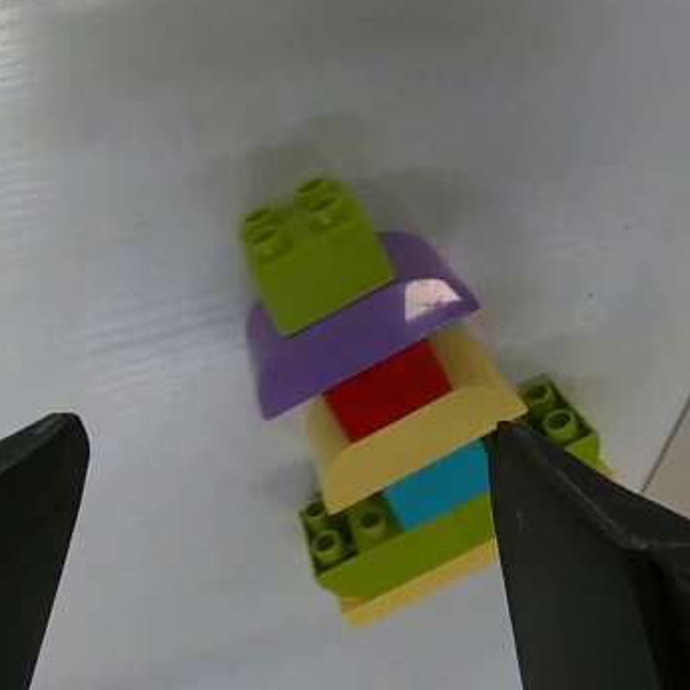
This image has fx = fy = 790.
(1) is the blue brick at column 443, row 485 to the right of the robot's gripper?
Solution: Yes
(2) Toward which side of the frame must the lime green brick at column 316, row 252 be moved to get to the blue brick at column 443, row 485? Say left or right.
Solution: Right
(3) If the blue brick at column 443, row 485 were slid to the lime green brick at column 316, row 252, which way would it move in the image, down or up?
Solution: Up
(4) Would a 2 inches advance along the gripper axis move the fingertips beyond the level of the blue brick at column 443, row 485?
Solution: Yes
